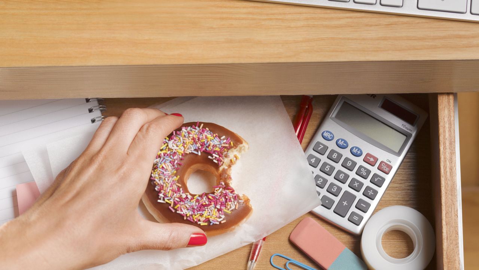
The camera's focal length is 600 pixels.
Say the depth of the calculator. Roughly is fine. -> 505 mm
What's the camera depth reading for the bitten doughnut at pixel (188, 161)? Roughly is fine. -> 511 mm
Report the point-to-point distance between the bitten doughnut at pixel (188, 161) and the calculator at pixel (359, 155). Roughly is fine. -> 144 mm
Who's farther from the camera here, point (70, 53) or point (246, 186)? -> Point (246, 186)
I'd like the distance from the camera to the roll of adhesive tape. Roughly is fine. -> 490 mm
